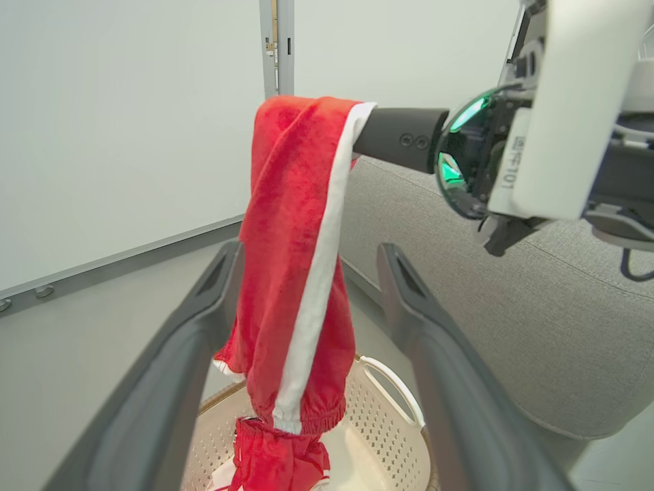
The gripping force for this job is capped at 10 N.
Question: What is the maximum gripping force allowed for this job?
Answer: The gripping force may be at most 10 N.

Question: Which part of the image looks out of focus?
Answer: The gripper fingers in the foreground

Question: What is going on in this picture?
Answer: A robot arm is holding up a red garment with a white stripe over a pale basket with more red fabric in it, next to a grey upholstered piece of furniture.

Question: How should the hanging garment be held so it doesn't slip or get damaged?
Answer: Grip a thick fold of the fabric firmly, without pulling hard on the seams.

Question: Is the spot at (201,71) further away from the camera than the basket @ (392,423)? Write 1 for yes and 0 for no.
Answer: 1

